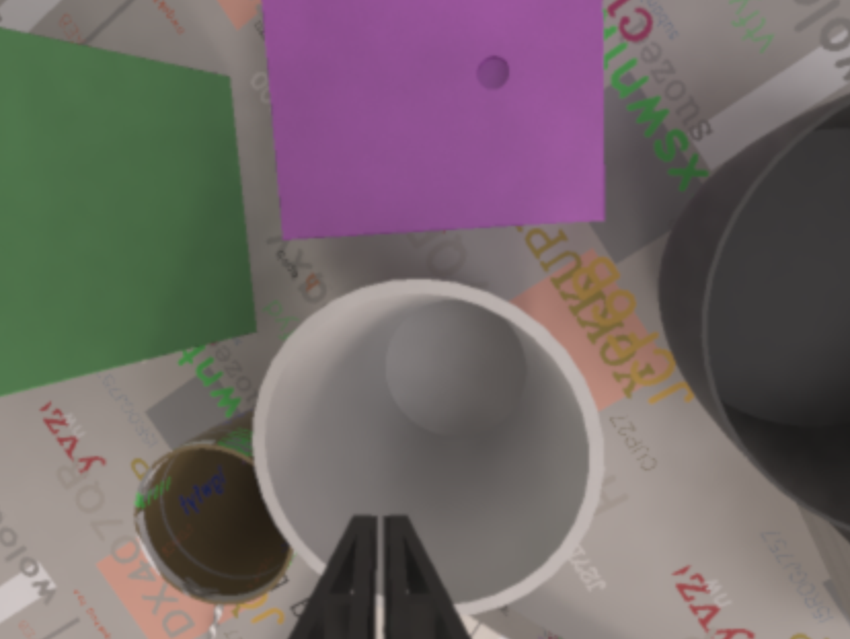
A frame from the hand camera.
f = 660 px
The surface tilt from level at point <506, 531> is 82 degrees.
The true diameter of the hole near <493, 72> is 0.9 cm.
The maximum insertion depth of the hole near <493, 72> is 0.4 cm.
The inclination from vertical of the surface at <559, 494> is 8 degrees.
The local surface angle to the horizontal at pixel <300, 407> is 82 degrees.
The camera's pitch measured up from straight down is 12 degrees.
